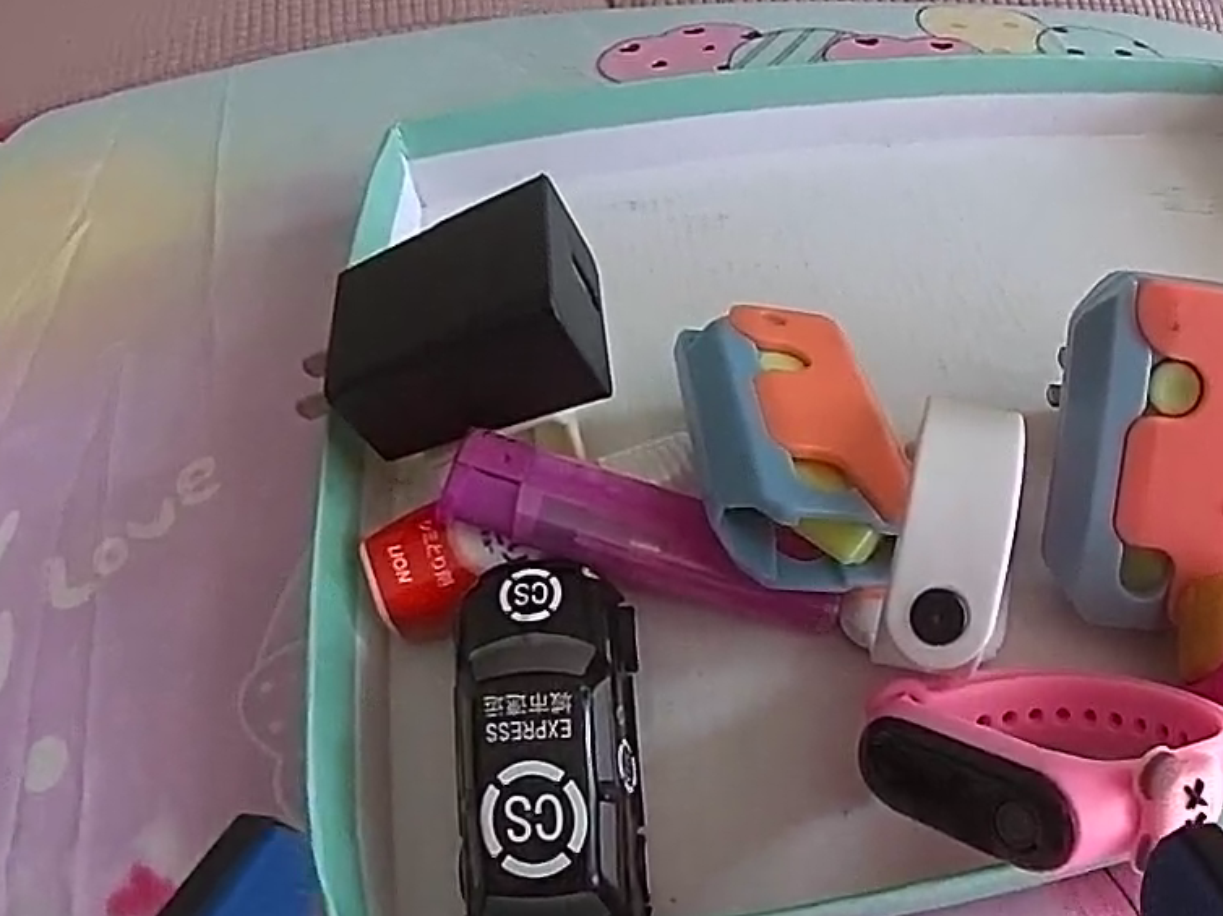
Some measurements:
white gadget in view:
1.
black charger (x, y):
(x=482, y=315)
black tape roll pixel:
No black tape roll visible.
shallow teal-rimmed tray (x, y):
(x=1132, y=179)
